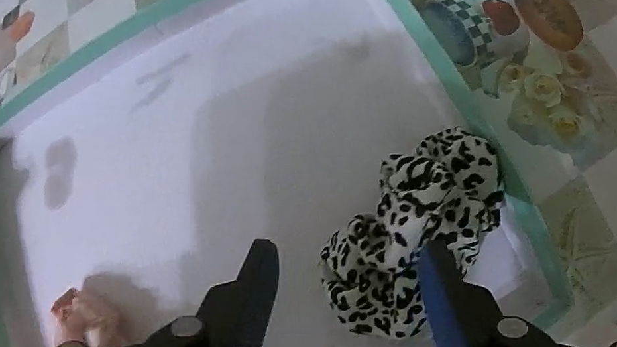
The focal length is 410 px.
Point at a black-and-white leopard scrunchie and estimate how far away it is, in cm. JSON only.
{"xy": [438, 191], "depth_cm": 14.1}
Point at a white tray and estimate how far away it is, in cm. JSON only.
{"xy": [243, 110], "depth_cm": 21.0}
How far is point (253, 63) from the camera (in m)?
0.219
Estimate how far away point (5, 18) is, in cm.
27.5
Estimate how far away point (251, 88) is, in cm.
21.4
